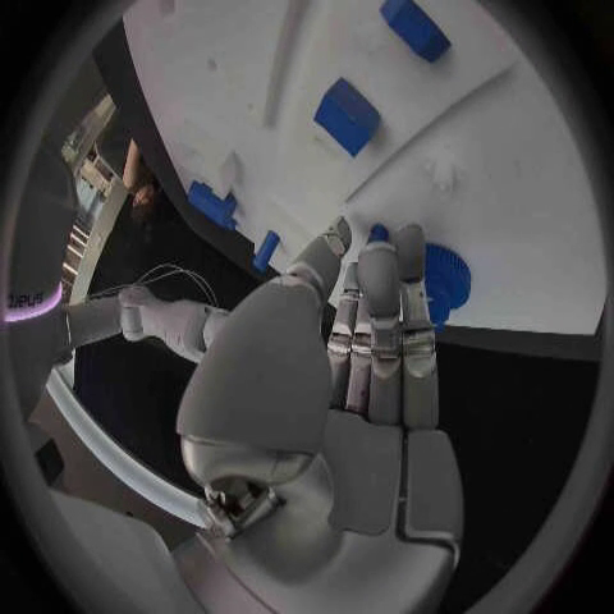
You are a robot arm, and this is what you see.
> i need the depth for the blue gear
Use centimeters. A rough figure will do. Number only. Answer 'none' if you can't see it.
9
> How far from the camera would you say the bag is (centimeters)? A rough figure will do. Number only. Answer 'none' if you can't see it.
none
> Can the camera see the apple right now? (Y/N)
N
